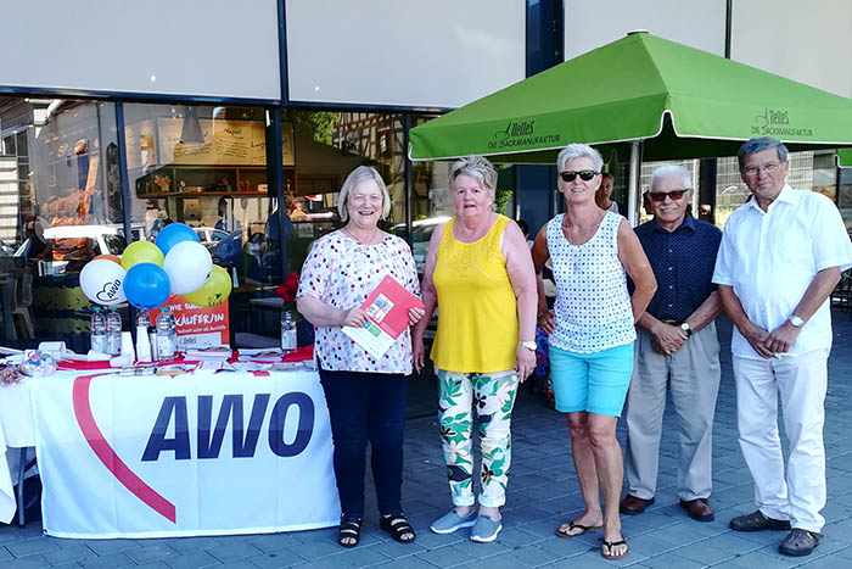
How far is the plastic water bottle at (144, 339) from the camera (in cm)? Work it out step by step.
Edges: (141, 310), (144, 362)
Real span ≈ 28.5 cm
Span in the image = √((144 − 141)² + (362 − 310)²) = 52 px
Focal length ≈ 790 px
Distance = focal length × real span / span in the image = 790 × 28.5 / 52 = 433.0 cm
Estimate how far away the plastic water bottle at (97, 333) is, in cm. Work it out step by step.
Edges: (99, 307), (99, 353)
Real span ≈ 26.2 cm
Span in the image = 353 − 307 = 46 px
Distance = focal length × real span / span in the image = 790 × 26.2 / 46 = 450.0 cm
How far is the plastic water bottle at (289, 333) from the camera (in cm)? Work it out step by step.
Edges: (288, 311), (288, 351)
Real span ≈ 23.4 cm
Span in the image = 351 − 311 = 40 px
Distance = focal length × real span / span in the image = 790 × 23.4 / 40 = 462.1 cm
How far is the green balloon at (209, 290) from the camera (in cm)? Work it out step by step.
Edges: (227, 270), (194, 305)
Real span ≈ 30.5 cm
Span in the image = √((227 − 194)² + (305 − 270)²) = 48 px
Distance = focal length × real span / span in the image = 790 × 30.5 / 48 = 502.0 cm
